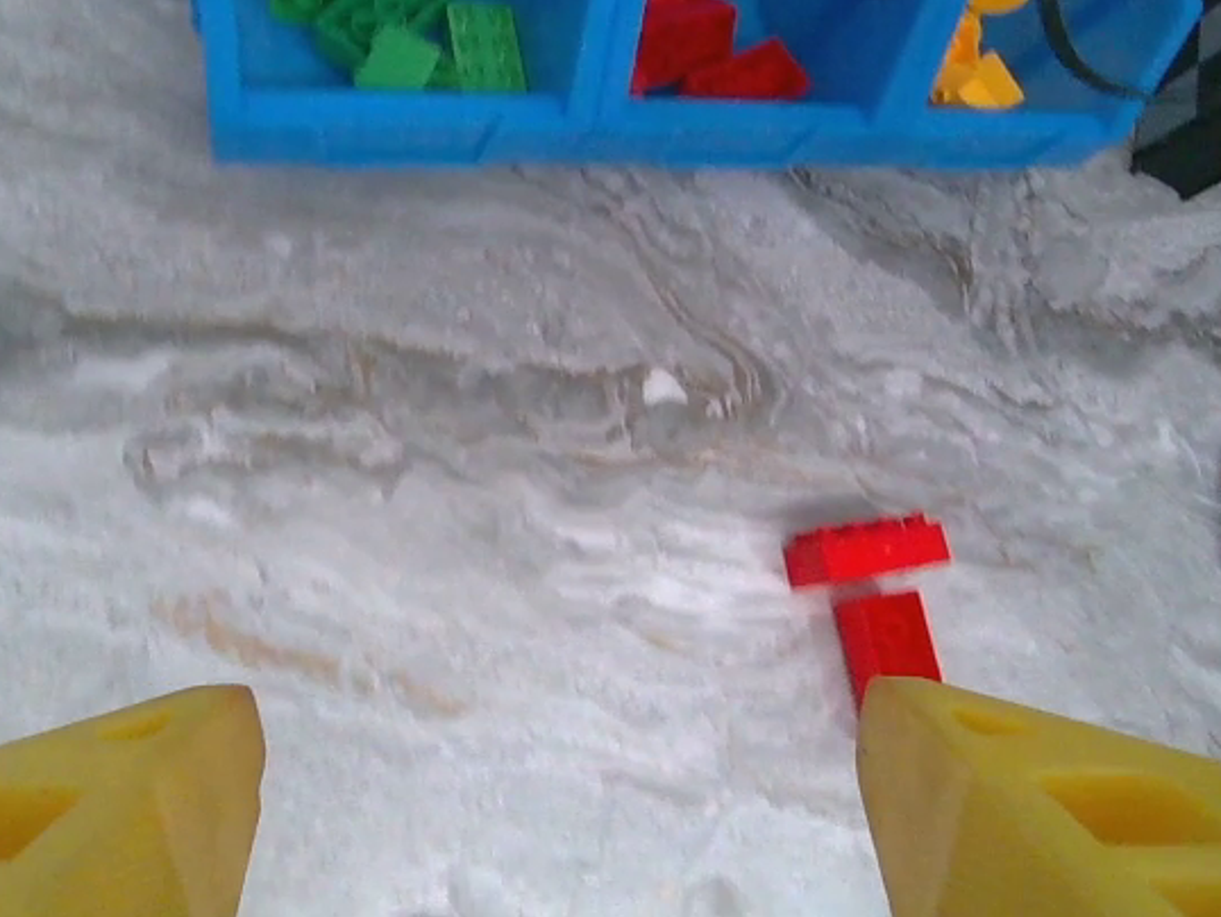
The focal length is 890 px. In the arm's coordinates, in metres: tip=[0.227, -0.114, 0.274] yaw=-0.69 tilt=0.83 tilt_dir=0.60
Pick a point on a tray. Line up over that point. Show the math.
Tray: at (489, 128)
Spot straight below the gripper: (354, 719)
Error right in the image ≈ 0.034 m
Error up in the image ≈ 0.228 m
Image right, in the arm's axes = (cos(yaw), sin(yaw)) = (cos(-0.69), sin(-0.69)) = (0.771, -0.637)
Image up, in the arm's axes = (-sin(yaw), cos(yaw)) = (0.637, 0.771)
Move = error right * image right + error up * image up = 0.034 * (0.771, -0.637) + 0.228 * (0.637, 0.771) = (0.171, 0.154) m
New position = tip + move = (0.227, -0.114) + (0.171, 0.154) = (0.398, 0.040) m
Length of the move = sqrt(0.171^2 + 0.154^2) = 0.230 m
Already lined up (within 0.02 m)? 0.230 >= 0.02, so no
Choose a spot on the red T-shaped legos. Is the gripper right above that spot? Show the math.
Red T-shaped legos: at (870, 557)
Spot straight below the gripper: (354, 719)
Error right in the image ≈ 0.209 m
Error up in the image ≈ 0.064 m
Image right, in the arm's axes = (cos(yaw), sin(yaw)) = (cos(-0.69), sin(-0.69)) = (0.771, -0.637)
Image up, in the arm's axes = (-sin(yaw), cos(yaw)) = (0.637, 0.771)
Move = error right * image right + error up * image up = 0.209 * (0.771, -0.637) + 0.064 * (0.637, 0.771) = (0.202, -0.084) m
New position = tip + move = (0.227, -0.114) + (0.202, -0.084) = (0.429, -0.198) m
Length of the move = sqrt(0.202^2 + (-0.084)^2) = 0.219 m
Lined up (within 0.02 m)? 0.219 >= 0.02, so no
